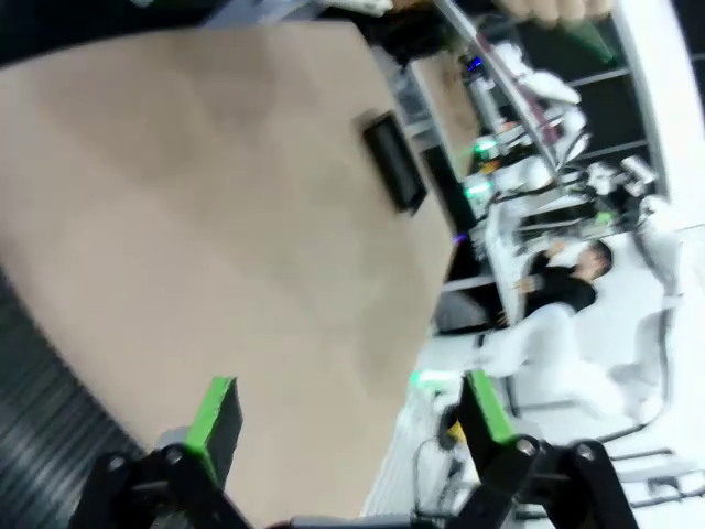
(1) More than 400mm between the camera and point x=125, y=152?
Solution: No.
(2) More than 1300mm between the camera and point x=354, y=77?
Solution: No.
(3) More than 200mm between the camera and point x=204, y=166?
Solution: Yes.
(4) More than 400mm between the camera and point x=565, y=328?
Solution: Yes.
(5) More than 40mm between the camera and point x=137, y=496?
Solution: Yes.
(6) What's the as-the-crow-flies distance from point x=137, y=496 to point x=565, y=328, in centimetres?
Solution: 96.5cm.
